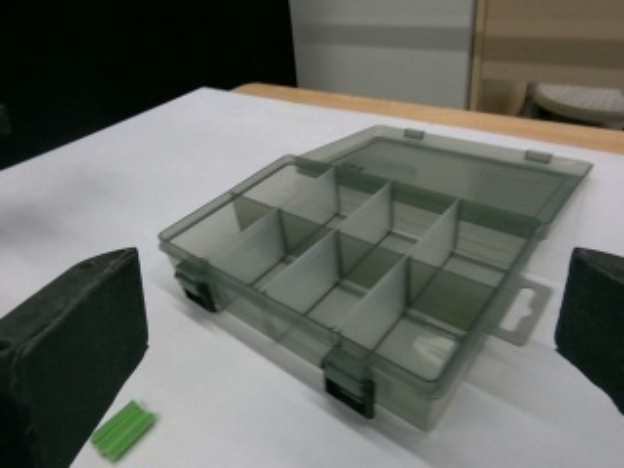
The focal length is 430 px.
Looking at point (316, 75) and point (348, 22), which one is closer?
point (348, 22)

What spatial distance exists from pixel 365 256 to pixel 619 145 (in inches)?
12.47

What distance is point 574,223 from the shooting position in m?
0.290

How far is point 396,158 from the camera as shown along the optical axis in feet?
1.282

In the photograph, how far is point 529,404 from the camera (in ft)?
0.630

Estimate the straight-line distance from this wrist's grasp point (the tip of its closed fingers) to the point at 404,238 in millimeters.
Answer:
199

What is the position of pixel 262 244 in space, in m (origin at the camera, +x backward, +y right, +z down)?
(-0.281, -0.033, 0.007)

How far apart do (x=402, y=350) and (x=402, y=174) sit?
0.184 m

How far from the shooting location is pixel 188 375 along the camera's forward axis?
0.763 feet

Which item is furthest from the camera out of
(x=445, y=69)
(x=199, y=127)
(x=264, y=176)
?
(x=445, y=69)

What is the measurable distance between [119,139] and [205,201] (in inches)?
9.61

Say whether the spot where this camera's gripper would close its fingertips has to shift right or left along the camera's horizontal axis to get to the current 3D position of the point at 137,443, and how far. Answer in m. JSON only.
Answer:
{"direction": "left", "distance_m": 0.093}

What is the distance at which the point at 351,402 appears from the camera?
0.649ft

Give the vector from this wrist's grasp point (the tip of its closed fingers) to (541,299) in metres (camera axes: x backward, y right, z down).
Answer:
(-0.090, 0.101, 0.025)

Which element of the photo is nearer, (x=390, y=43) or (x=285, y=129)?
(x=285, y=129)

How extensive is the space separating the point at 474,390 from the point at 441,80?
56.48 inches

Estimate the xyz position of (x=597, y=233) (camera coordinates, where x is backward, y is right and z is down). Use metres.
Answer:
(-0.279, 0.189, -0.001)

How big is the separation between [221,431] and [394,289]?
11.2 centimetres

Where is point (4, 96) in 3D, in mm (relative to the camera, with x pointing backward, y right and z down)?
(-877, -642, -288)

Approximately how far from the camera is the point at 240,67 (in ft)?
4.396

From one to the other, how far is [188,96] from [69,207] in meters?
0.318

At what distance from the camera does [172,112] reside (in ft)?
2.024

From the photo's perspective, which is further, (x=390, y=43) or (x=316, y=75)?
(x=316, y=75)

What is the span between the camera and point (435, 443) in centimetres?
18.4

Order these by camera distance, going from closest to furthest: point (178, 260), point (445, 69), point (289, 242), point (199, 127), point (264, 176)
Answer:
point (178, 260), point (289, 242), point (264, 176), point (199, 127), point (445, 69)

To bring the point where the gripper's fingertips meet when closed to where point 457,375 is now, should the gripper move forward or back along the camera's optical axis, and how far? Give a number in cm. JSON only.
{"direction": "forward", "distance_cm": 5.9}

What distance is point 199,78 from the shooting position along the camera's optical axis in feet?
4.040
